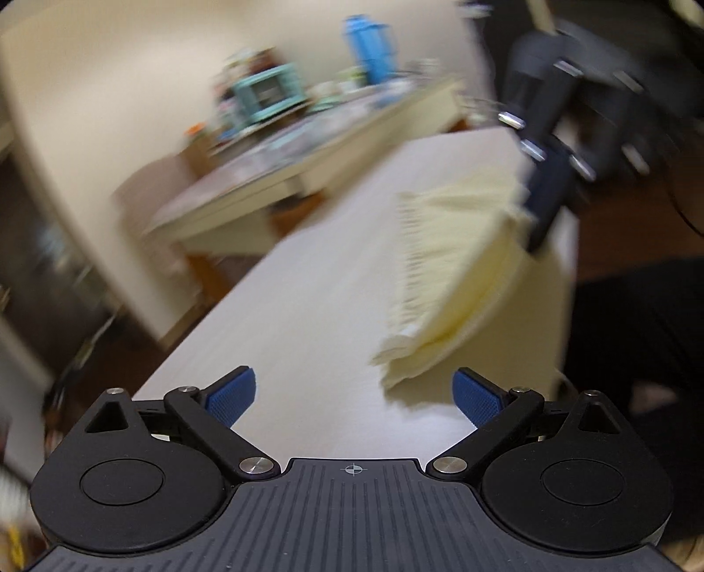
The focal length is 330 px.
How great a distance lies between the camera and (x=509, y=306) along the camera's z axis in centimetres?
22.0

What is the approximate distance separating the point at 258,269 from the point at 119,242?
153.9cm

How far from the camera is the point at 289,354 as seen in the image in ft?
0.91

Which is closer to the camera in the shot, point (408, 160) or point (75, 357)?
point (408, 160)

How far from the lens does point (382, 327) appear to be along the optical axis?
0.846ft

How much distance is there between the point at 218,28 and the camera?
61.50 inches

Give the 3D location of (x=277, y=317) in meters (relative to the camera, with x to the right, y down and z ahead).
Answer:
(-0.077, 0.026, 0.331)

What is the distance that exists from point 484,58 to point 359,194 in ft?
3.38

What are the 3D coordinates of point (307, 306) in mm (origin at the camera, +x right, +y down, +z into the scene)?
(-45, 15, 324)

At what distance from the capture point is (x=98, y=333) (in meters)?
2.42

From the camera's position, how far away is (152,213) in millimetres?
1459

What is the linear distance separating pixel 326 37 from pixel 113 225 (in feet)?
5.21

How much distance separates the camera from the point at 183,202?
71.0cm

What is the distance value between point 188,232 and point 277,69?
1.71 meters

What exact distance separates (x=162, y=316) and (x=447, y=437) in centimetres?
193.3

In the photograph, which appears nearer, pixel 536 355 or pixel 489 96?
pixel 536 355

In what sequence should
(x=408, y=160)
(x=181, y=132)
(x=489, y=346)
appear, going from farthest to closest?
1. (x=181, y=132)
2. (x=408, y=160)
3. (x=489, y=346)

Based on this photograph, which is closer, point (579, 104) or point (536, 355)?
point (579, 104)

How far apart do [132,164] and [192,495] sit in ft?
6.40

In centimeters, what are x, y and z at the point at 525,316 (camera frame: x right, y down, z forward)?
(12.0, 1.7, 20.7)

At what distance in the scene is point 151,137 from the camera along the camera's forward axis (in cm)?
146.1

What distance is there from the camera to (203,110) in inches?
65.35

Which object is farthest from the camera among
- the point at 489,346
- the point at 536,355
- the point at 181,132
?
the point at 181,132
